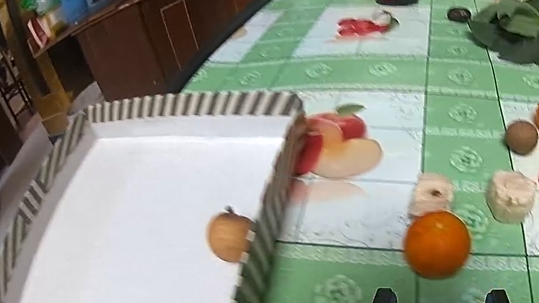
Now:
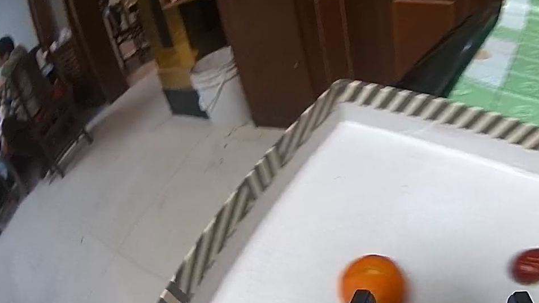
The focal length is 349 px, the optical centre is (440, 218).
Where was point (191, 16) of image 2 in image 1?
[60, 58]
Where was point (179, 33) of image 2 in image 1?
[53, 78]
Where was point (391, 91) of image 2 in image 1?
[110, 104]
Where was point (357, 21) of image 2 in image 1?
[203, 24]
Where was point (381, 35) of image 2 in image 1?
hidden
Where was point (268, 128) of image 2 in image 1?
hidden
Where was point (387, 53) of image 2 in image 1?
hidden
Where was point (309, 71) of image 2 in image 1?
[167, 85]
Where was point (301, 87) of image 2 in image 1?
hidden
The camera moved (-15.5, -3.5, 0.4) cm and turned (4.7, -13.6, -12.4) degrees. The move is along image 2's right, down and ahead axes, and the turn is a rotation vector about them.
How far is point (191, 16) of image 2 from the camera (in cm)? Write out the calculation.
Match in image 1: (60, 58)
Lens distortion: too large to triangulate
Depth by eye: about 117.9 cm
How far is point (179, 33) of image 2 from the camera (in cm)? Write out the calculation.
Match in image 1: (53, 78)
Lens distortion: too large to triangulate
Depth by eye: about 121.4 cm
